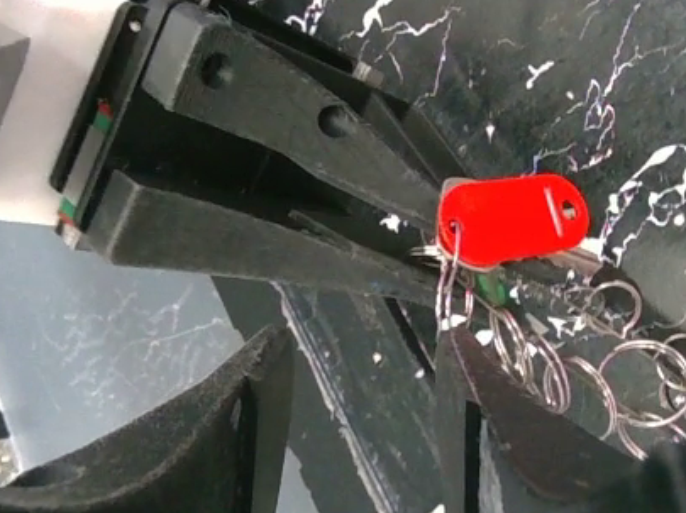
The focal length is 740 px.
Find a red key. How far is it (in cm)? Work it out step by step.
Location: (520, 214)
Edge pixels: (509, 179), (517, 260)
Size in the image = √((517 - 509)² + (260 - 179)²) = 81 px
True size ≈ 2.3 cm
Depth = focal length · true size / size in the image = 740 · 2.3 / 81 = 21.0 cm
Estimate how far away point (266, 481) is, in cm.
12.1
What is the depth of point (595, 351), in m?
0.321
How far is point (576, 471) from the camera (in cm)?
7.4
